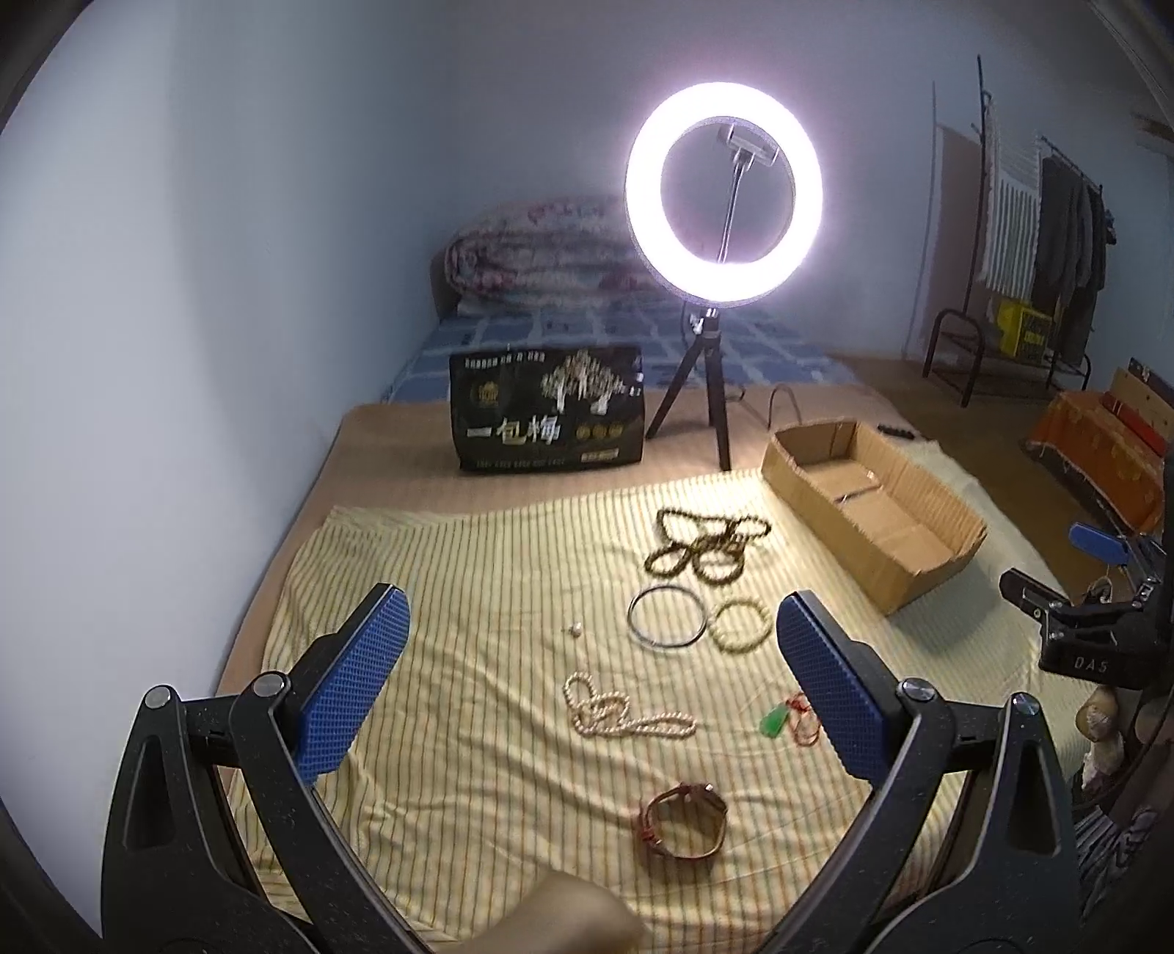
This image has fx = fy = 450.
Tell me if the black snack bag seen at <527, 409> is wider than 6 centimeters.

Yes.

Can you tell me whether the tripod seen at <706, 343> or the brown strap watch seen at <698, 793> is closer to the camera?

The brown strap watch.

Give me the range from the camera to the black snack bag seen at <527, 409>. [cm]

53.5 centimeters.

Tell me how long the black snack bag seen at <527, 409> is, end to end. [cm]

23.3 centimeters.

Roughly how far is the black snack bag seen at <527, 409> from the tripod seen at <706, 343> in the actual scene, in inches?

9.2 inches.

